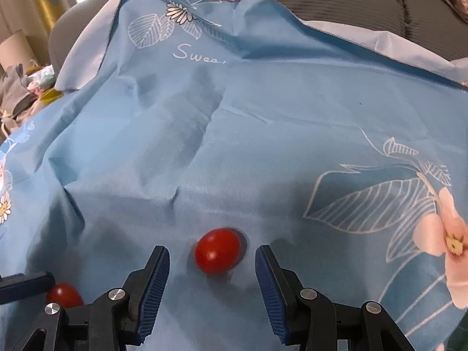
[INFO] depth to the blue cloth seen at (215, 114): 0.217m
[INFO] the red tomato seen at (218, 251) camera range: 0.130m
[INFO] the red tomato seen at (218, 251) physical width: 0.030m
